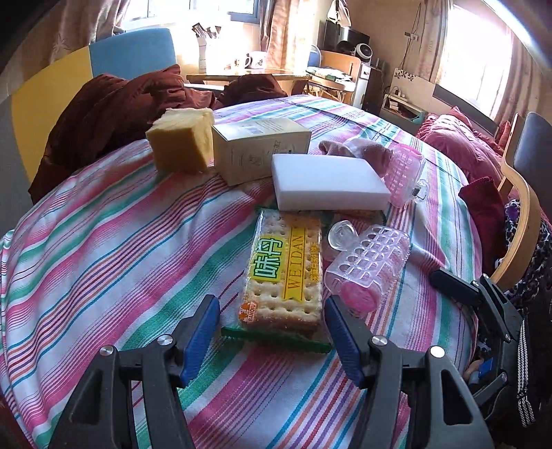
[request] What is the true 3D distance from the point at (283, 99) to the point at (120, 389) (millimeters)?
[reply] 608 millimeters
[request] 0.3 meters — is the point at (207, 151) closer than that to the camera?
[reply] yes
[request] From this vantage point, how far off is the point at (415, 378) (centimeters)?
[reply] 5.7 centimeters
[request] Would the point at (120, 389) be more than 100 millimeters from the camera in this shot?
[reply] no
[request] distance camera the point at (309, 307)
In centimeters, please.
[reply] 11.1 centimeters
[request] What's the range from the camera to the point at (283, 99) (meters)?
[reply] 0.471 meters
